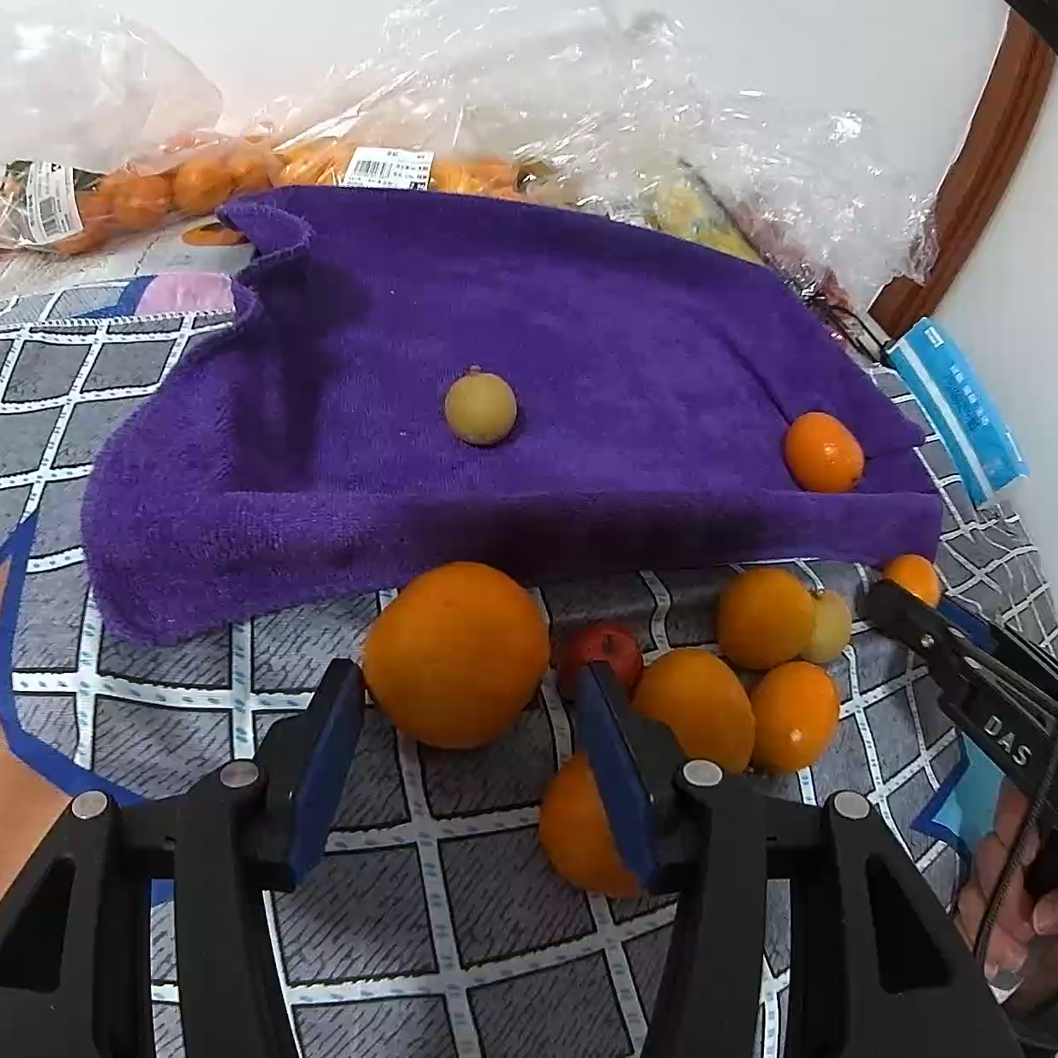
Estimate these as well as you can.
[request] Would you say the large orange at (x=455, y=656) is wider than 8 cm? Write 1 for yes and 0 for no.
[reply] 0
[request] How far back from the lens is the large orange at (x=455, y=656)? (in centimeters) Reply in plain English.
[reply] Seen from the camera, the large orange at (x=455, y=656) lies at a depth of 10.7 cm.
